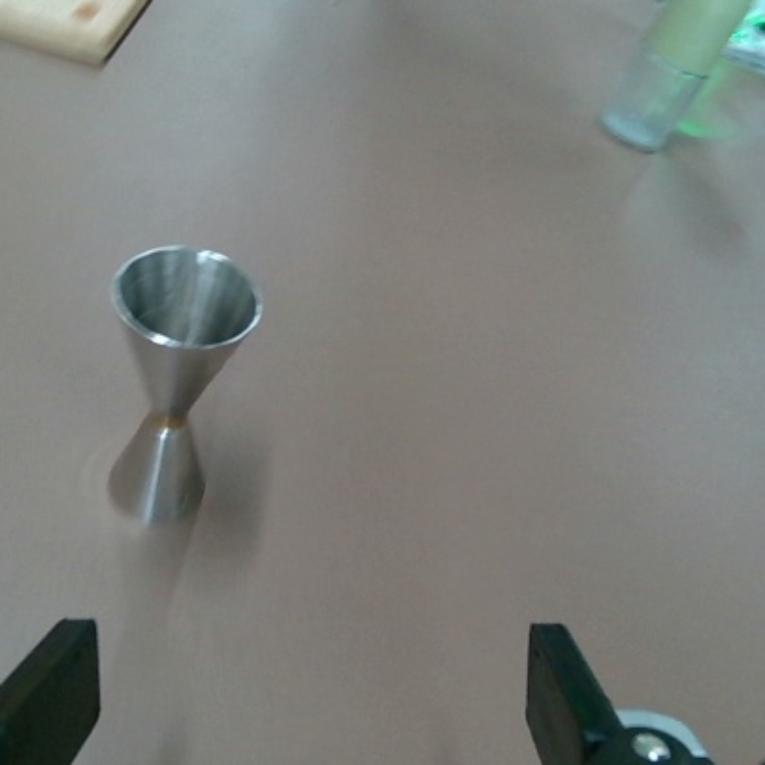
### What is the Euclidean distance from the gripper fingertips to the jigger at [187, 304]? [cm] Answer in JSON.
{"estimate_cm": 13.6}

